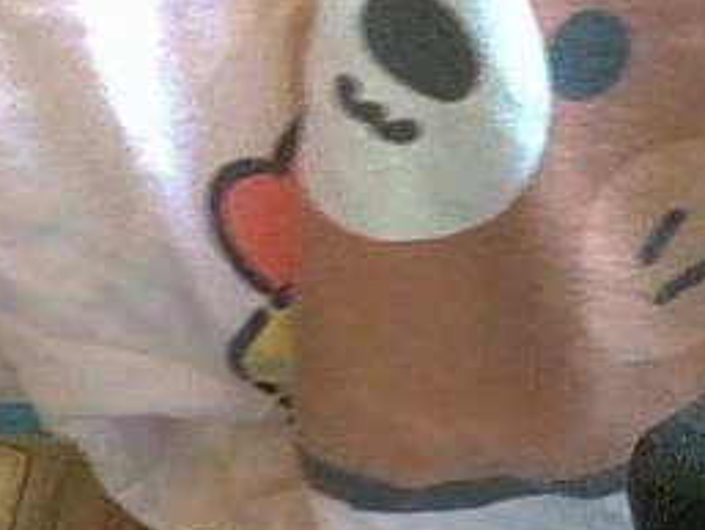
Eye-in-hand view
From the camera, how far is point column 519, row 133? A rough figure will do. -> 20 centimeters
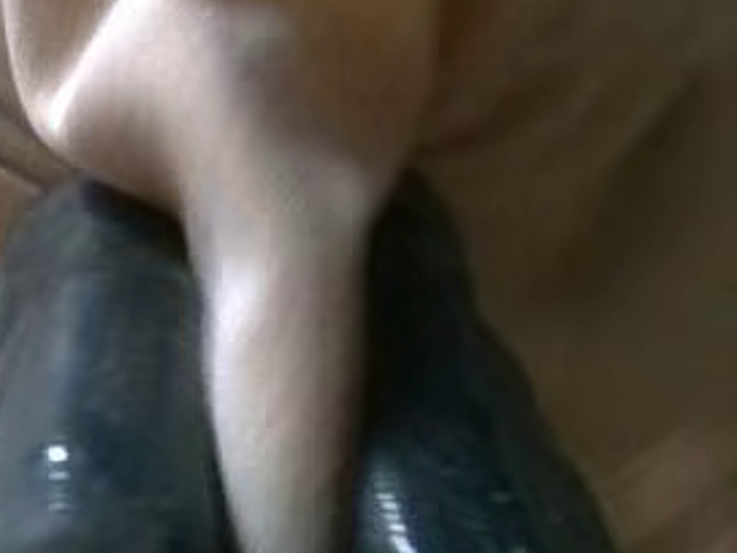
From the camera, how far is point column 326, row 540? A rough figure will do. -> 6 centimeters
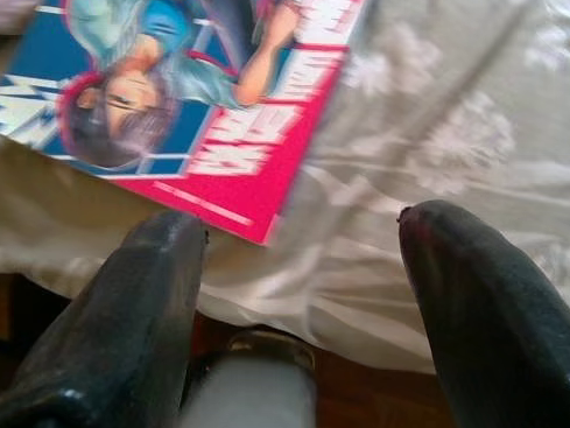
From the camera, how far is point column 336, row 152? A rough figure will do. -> 25 centimeters
